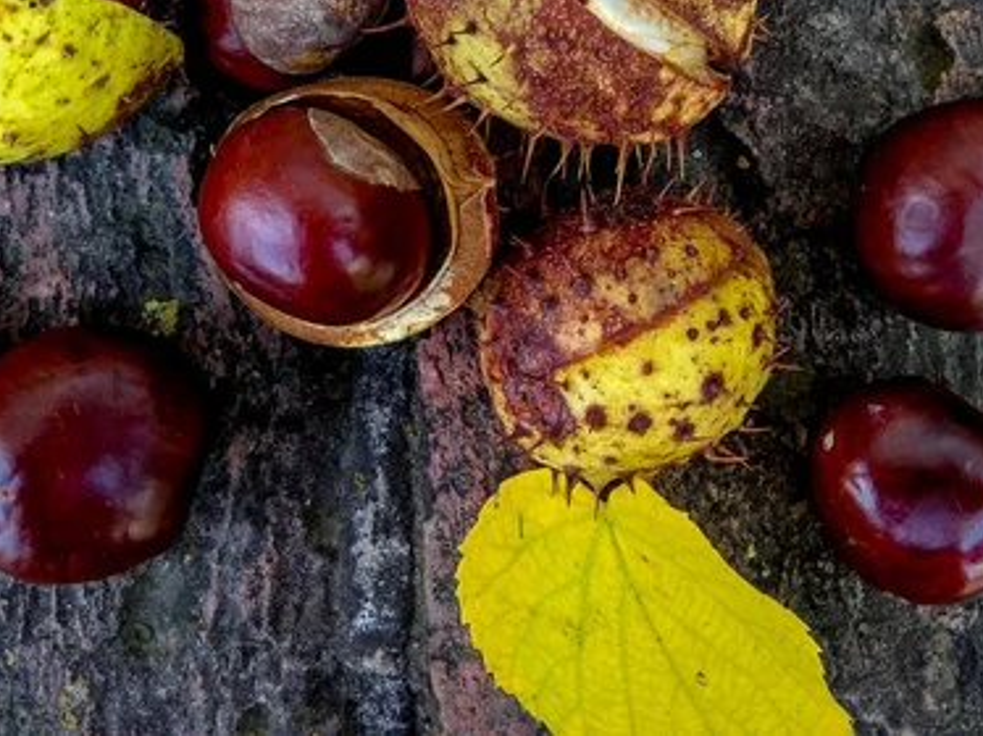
**In this image, is the chestnut inside husk at pixel x=440, y=185 narrower than 60 millimeters?
A. No B. Yes**
B

